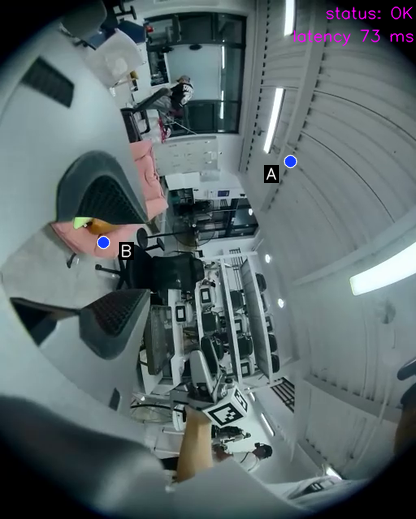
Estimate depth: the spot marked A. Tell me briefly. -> 1.6 m or so.
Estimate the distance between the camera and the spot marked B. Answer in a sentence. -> That's 0.7 m.
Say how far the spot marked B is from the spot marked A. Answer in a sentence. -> They're about 2.9 m apart.
